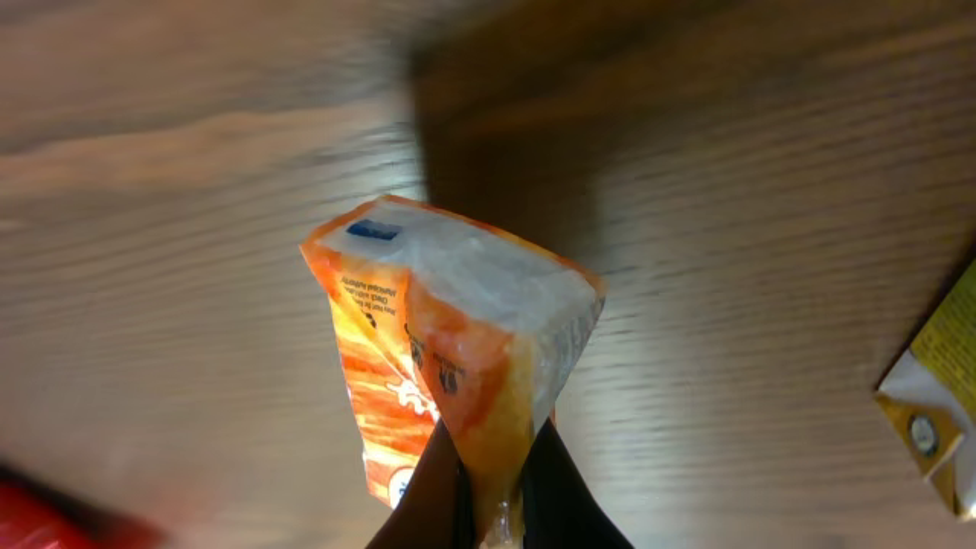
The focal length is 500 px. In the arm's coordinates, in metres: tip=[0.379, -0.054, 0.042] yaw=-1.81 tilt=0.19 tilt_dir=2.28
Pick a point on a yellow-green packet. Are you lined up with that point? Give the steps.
Yellow-green packet: at (926, 389)
Going straight down, the gripper lands at: (505, 292)
Offset right in the image: about 0.110 m
Offset up in the image: about -0.012 m
Image right, in the arm's axes = (cos(yaw), sin(yaw)) = (cos(-1.81), sin(-1.81)) = (-0.237, -0.972)
Image up, in the arm's axes = (-sin(yaw), cos(yaw)) = (0.972, -0.237)
Move = offset right * image right + offset up * image up = 0.110 * (-0.237, -0.972) + (-0.012) * (0.972, -0.237) = (-0.038, -0.104) m
Target = tip + move = (0.379, -0.054) + (-0.038, -0.104) = (0.341, -0.158) m
Length of the move = sqrt((-0.038)^2 + (-0.104)^2) = 0.111 m
Lined up (within 0.02 m)? 0.111 >= 0.02, so no
